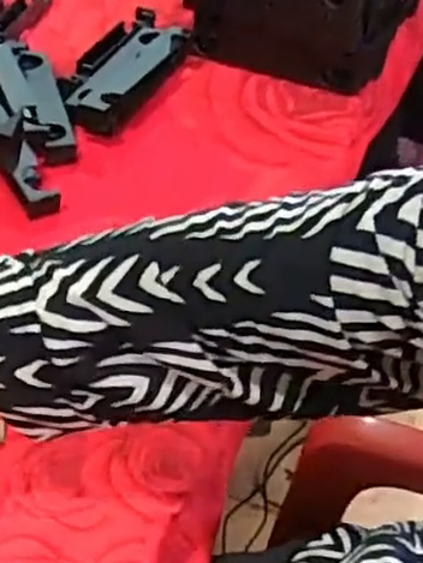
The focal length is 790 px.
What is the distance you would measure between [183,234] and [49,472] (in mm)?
199

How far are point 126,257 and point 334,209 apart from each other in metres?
0.092

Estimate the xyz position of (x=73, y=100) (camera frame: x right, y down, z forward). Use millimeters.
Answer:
(-141, -184, 806)

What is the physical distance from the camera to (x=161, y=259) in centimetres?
35.3

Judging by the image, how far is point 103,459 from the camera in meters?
0.484

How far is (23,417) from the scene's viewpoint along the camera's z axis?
37.6 cm

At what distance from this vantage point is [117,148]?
783mm

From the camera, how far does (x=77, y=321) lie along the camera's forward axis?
35.5 cm

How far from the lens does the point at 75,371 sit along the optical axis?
36.5 cm

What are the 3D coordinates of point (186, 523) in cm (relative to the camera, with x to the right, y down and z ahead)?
(-1.7, 16.4, 52.6)

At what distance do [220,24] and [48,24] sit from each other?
0.229m

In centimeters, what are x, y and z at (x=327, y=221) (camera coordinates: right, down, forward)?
(4.5, -2.3, 32.5)

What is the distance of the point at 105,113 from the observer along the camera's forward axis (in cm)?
78.6

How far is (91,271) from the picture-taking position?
0.355 metres

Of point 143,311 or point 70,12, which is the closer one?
point 143,311

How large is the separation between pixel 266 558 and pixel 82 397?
0.861 ft

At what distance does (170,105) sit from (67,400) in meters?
0.541

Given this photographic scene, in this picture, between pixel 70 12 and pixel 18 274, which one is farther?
pixel 70 12

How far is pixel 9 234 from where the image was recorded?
0.672 m

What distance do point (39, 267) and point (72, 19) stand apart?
711mm
